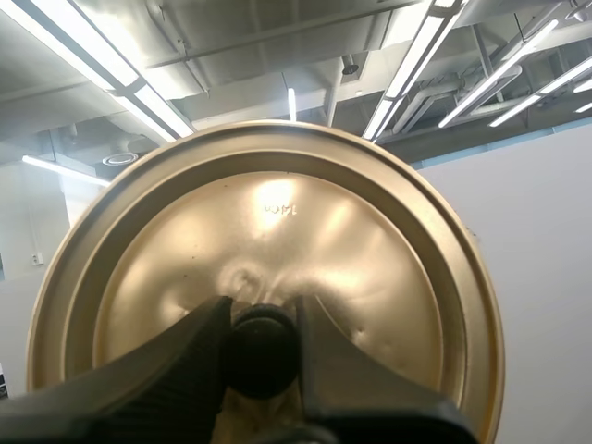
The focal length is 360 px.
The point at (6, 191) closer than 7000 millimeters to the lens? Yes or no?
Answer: Yes.
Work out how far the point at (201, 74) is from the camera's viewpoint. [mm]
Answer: That's 2474 millimeters.
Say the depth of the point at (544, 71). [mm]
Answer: Estimated at 4547 millimeters.
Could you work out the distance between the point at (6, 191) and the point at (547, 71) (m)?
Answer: Somewhere around 6.413 meters.
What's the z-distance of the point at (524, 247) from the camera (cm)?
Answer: That's 57.3 centimeters.
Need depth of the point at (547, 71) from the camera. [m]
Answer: Estimated at 4.549 meters.
